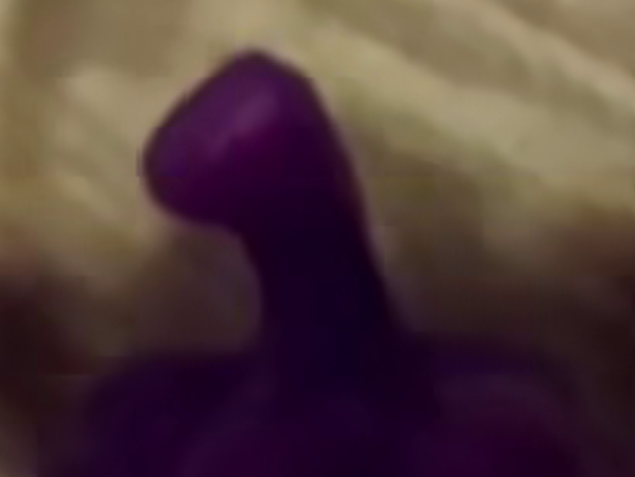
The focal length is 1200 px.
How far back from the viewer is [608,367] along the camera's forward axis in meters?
0.177

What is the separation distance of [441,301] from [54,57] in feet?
0.234

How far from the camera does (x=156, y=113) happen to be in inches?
7.23

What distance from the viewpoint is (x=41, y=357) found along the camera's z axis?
19.0cm

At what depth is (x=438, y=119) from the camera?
0.584 ft

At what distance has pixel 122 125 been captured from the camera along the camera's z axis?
0.606 ft

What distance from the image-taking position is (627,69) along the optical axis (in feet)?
0.568

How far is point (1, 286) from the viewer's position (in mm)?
190

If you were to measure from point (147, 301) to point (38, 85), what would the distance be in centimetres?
3.9

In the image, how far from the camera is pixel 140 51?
183 mm

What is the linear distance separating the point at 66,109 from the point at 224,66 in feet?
0.106

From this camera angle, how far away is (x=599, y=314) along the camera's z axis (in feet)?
0.581

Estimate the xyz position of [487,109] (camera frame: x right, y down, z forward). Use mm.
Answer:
(25, -19, 177)

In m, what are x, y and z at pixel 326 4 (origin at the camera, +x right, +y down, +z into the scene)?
(0.001, -0.035, 0.179)

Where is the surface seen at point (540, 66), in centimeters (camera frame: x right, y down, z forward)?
(3.3, -2.6, 17.5)
